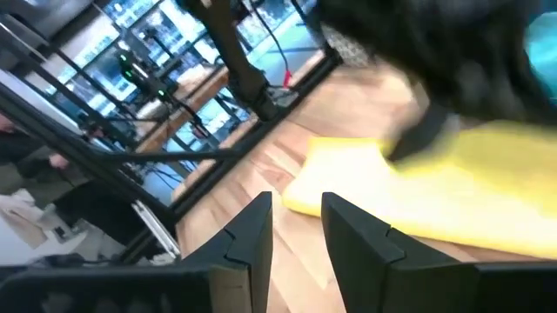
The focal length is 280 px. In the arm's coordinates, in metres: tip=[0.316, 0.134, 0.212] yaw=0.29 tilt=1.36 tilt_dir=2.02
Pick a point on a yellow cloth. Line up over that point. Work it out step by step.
Yellow cloth: at (468, 195)
Spot straight below the gripper: below the image
Gap right in the image ~ 0.076 m
Gap up in the image ~ 0.149 m
Image right, in the arm's axes = (cos(yaw), sin(yaw)) = (cos(0.29), sin(0.29)) = (0.958, 0.286)
Image up, in the arm's axes = (-sin(yaw), cos(yaw)) = (-0.286, 0.958)
Move = gap right * image right + gap up * image up = 0.076 * (0.958, 0.286) + 0.149 * (-0.286, 0.958) = (0.030, 0.164) m
Goal = tip + move = (0.316, 0.134) + (0.030, 0.164) = (0.346, 0.298) m
Distance to move = sqrt(0.030**2 + 0.164**2) = 0.167 m
Lined up before moving (within 0.02 m)? 0.167 >= 0.02, so no
